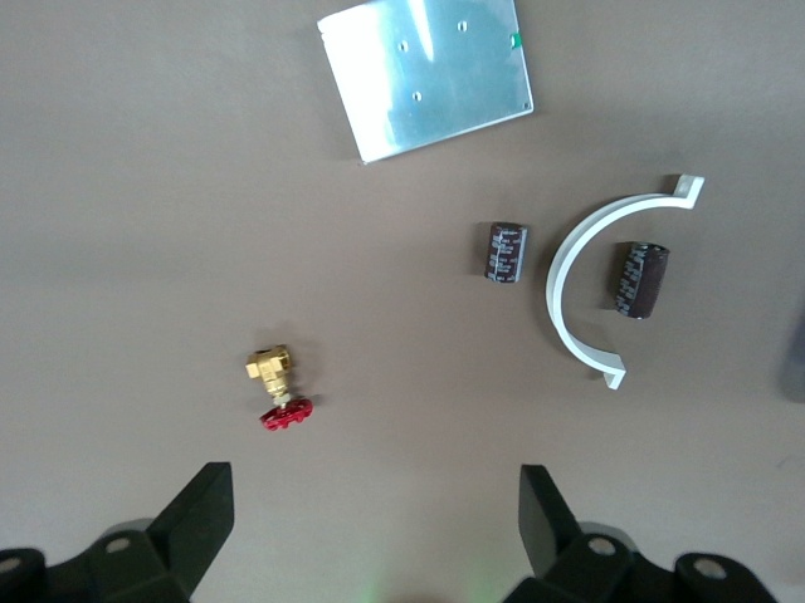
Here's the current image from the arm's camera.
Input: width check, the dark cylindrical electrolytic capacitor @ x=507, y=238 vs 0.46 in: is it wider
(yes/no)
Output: Yes
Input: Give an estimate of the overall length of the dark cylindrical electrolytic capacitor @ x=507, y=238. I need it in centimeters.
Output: 4.9 cm
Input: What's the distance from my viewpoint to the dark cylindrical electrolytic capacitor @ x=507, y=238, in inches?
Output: 15.5 in
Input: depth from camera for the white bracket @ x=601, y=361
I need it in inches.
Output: 17.5 in
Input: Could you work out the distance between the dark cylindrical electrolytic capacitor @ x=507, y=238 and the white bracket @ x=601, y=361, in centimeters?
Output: 15.2 cm
